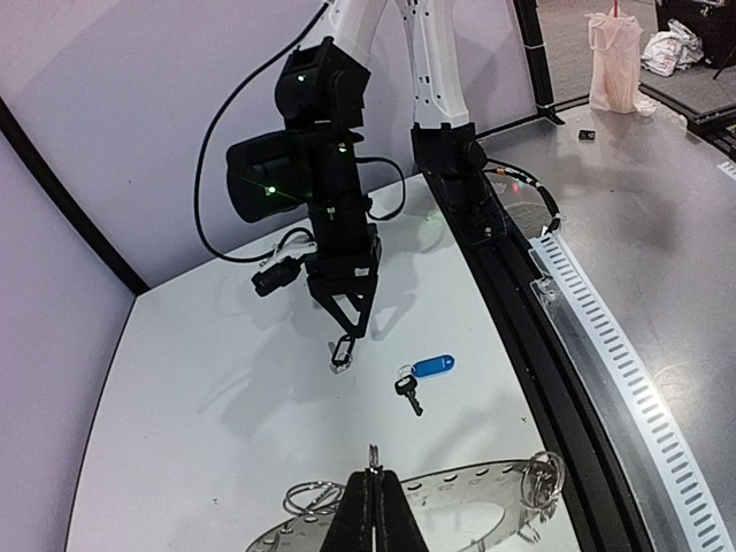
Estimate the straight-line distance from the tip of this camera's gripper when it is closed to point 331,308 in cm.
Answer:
30.4

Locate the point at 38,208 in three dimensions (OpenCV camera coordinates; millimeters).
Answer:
(-674, -145, 620)

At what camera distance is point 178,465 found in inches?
17.76

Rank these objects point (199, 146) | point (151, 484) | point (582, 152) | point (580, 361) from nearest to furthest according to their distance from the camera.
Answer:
point (580, 361)
point (151, 484)
point (582, 152)
point (199, 146)

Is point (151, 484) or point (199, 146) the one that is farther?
point (199, 146)

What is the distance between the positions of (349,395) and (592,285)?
0.311 meters

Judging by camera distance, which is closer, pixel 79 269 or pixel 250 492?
pixel 250 492

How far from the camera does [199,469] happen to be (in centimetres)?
43.6

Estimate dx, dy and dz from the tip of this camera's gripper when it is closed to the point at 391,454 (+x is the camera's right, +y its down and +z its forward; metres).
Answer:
(0.027, 0.123, 0.278)

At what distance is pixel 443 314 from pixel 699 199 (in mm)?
413

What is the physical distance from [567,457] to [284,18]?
71.6 centimetres

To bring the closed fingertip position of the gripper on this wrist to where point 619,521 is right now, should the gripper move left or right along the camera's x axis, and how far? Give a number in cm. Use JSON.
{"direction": "right", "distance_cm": 21.1}

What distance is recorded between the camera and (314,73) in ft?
1.006

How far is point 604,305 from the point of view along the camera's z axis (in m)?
0.382

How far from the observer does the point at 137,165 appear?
2.243 feet

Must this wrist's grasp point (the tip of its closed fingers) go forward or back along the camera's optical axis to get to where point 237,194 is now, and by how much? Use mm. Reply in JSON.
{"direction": "forward", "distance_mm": 226}

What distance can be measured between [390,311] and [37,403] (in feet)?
2.066

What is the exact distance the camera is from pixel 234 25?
54.6 centimetres

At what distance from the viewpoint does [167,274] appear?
87.1cm

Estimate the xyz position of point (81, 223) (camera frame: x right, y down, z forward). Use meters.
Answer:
(-0.627, -0.122, 0.721)

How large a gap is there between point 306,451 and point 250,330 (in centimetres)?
24.2

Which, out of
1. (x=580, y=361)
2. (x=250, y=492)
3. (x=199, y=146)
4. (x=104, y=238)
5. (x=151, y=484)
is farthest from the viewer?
(x=104, y=238)

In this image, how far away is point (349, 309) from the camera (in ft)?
1.562

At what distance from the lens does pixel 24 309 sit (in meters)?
0.537

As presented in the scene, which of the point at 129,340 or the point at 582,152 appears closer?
the point at 582,152

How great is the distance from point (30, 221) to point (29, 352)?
26.8cm

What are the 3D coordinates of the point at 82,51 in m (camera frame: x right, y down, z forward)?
(-0.514, -0.417, 0.512)
